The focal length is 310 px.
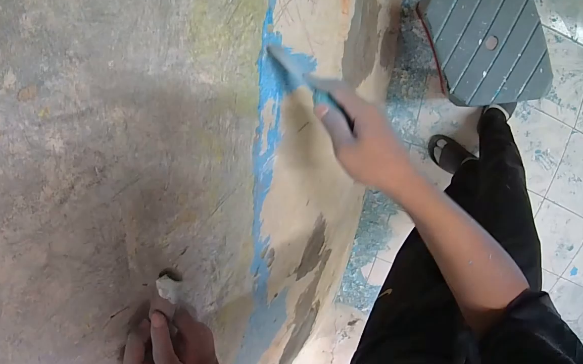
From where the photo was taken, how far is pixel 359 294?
158.8 centimetres

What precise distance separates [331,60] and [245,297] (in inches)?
16.98

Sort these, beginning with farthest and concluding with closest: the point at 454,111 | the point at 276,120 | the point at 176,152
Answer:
1. the point at 454,111
2. the point at 276,120
3. the point at 176,152

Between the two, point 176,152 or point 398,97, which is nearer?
point 176,152

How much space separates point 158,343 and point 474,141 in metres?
1.138

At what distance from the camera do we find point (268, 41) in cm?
33.1

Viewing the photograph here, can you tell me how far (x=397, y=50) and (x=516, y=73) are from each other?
1.812 feet

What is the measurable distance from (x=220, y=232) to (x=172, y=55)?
0.213 metres

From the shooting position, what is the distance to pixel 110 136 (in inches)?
7.46

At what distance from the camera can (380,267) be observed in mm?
1457

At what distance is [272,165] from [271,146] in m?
0.032

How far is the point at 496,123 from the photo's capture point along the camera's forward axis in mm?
836

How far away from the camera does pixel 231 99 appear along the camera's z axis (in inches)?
12.10

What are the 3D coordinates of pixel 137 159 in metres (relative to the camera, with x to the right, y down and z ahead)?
(-0.118, -0.020, 0.219)

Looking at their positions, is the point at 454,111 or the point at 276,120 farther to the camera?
the point at 454,111

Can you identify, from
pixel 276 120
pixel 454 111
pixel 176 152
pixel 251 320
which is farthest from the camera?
pixel 454 111

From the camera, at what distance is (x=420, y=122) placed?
108.7 centimetres

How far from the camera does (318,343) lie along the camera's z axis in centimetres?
146.7

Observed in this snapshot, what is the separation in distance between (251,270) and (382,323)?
0.292 m

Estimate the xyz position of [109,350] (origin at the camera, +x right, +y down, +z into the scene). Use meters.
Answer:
(-0.175, 0.160, 0.229)

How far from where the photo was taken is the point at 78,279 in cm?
18.5

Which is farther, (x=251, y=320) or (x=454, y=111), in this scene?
(x=454, y=111)

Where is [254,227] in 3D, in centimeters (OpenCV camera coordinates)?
(-5.3, 6.6, 44.1)
